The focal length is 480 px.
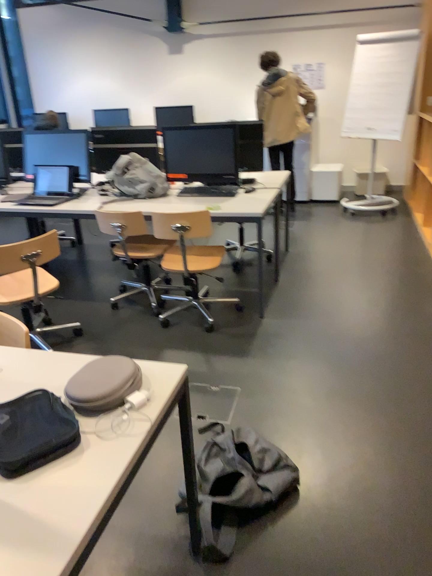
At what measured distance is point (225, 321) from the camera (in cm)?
317

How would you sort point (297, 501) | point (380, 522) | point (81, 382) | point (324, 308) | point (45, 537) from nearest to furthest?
point (45, 537)
point (81, 382)
point (380, 522)
point (297, 501)
point (324, 308)

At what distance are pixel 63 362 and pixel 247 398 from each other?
1231mm

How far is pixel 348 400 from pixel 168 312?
56.7 inches

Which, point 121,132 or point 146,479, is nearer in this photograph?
point 146,479

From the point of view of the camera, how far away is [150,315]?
11.0ft

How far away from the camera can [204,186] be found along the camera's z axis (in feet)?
11.7

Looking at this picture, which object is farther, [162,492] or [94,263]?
[94,263]

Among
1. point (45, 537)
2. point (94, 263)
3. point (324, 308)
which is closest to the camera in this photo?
point (45, 537)

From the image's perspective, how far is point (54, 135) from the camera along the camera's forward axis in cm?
372

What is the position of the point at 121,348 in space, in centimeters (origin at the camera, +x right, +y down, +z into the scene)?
(-57, 41, 290)

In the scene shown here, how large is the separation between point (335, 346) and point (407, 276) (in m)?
1.25

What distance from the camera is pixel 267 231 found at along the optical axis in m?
3.32

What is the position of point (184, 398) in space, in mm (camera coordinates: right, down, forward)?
(-89, 340, 1395)

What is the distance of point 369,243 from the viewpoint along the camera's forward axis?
4.45m

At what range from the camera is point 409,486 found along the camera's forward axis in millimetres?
1836

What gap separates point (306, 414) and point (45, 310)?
205cm

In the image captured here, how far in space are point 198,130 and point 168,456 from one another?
2287 mm

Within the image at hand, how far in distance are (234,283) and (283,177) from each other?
102 cm

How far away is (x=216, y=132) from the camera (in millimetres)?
3406

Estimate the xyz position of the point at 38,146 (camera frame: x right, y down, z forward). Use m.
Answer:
(-1.37, -1.05, 3.70)

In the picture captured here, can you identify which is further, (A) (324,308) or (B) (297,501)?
(A) (324,308)

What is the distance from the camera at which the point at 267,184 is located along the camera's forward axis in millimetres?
3611
